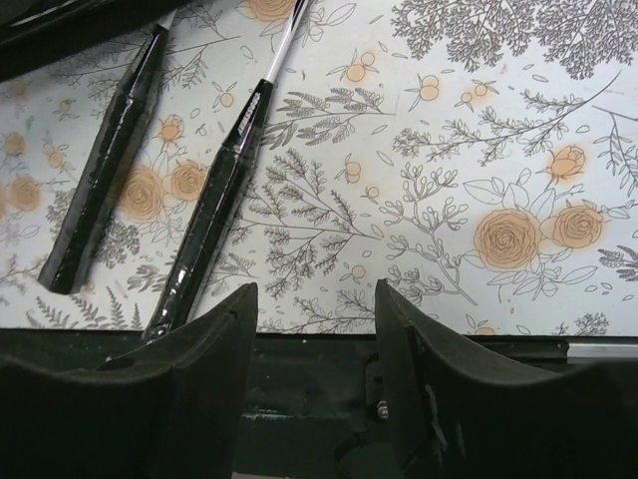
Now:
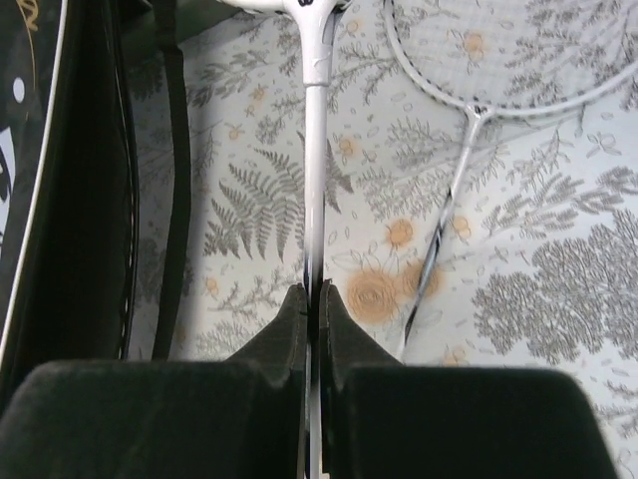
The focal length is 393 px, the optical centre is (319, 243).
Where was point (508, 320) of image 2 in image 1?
[431, 15]
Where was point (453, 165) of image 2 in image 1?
out of view
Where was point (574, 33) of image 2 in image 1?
out of view
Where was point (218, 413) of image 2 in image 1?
on the gripper
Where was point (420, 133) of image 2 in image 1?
out of view
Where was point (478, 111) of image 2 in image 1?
out of view
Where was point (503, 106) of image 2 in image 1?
out of view
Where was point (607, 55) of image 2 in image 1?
out of view
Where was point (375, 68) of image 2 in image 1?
out of view
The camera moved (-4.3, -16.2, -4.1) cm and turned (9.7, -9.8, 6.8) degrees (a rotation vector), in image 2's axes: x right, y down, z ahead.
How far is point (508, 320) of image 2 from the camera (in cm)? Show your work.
In image 1: (431, 15)
Lens distortion: small
Without the rotation = (431, 15) rotated by (-9.7, 9.8, -6.8) degrees = (471, 72)
Disparity in y = 72 - 320 = -248 px
Pixels from centre = 72 - 243 = -171 px
Depth = (focal length * move down - pixels from centre * move ahead) / disparity = (393 * (-16.2) - (-171) * (-4.1)) / (-248) = (-6366.6 - 701.1) / (-248) = -7067.7 / (-248) = 28.5 cm
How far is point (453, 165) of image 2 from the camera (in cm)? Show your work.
In image 1: out of view, so can't triangulate
Depth ≈ 28.9 cm
